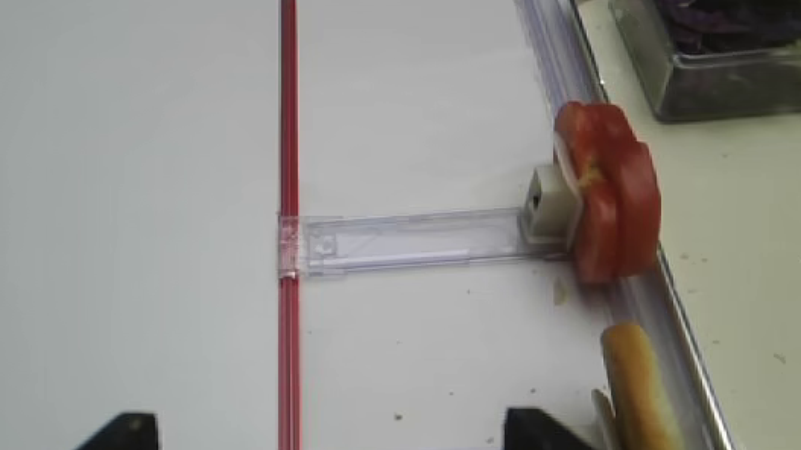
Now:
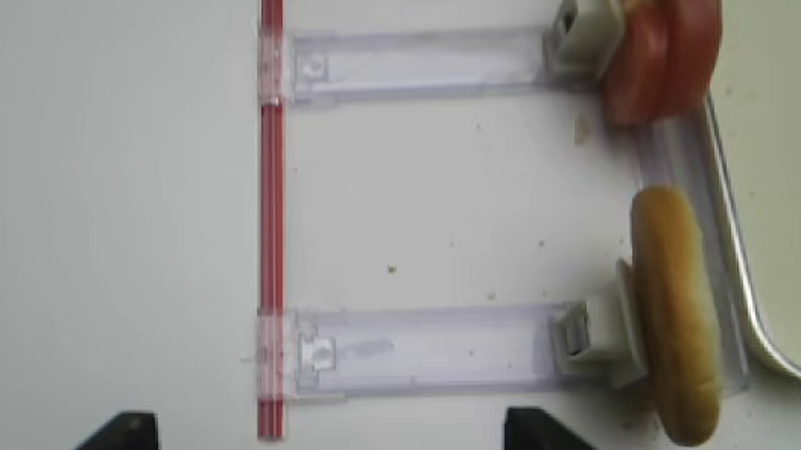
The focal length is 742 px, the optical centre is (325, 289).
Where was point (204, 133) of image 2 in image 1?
[229, 304]
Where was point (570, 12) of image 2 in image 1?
[537, 193]
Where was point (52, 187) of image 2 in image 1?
[95, 355]
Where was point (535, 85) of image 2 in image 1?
[515, 256]
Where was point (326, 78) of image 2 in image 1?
[335, 254]
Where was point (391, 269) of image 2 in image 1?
[398, 417]
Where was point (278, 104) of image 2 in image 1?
[295, 276]
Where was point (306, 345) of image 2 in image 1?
out of view
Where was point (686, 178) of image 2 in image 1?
[657, 328]
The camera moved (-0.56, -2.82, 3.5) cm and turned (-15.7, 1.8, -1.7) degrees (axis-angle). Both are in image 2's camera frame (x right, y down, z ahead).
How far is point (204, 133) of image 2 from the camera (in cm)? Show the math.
In image 1: (229, 304)
Lens distortion: small
With the camera's turn undone = (229, 304) rotated by (15.7, -1.8, 1.7) degrees = (204, 93)
Disparity in y = 93 - 133 = -40 px
Pixels from centre = 93 - 289 = -196 px
Depth = (focal length * move down - pixels from centre * move ahead) / disparity = (742 * (-2.82) - (-196) * 3.5) / (-40) = (-2092.44 - (-686)) / (-40) = -1406.44 / (-40) = 35.2 cm
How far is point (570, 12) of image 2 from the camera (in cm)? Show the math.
In image 1: (537, 193)
Lens distortion: small
With the camera's turn undone = (537, 193) rotated by (15.7, -1.8, 1.7) degrees = (533, -18)
Disparity in x = 533 - 570 = -37 px
Pixels from centre = 533 - 325 = 208 px
Depth = (focal length * move right - pixels from centre * move ahead) / disparity = (742 * (-0.56) - 208 * 3.5) / (-37) = (-415.52 - 728) / (-37) = -1143.52 / (-37) = 30.9 cm
